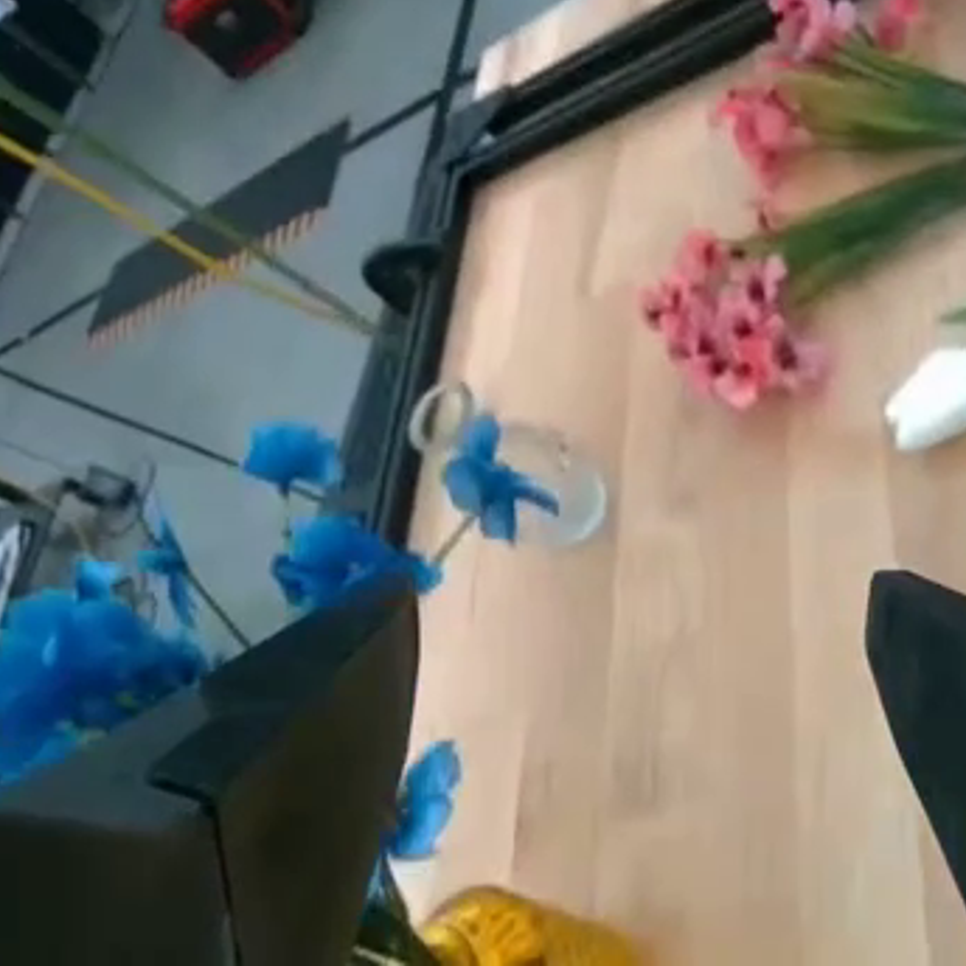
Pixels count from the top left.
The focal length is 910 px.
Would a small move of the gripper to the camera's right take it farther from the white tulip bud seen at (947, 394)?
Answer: no
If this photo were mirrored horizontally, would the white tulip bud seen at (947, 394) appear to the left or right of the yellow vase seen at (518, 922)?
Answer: left
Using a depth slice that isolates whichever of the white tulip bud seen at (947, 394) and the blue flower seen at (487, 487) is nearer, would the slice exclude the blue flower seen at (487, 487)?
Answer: no
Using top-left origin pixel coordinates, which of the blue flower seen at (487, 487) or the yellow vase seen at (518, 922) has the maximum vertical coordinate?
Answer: the yellow vase
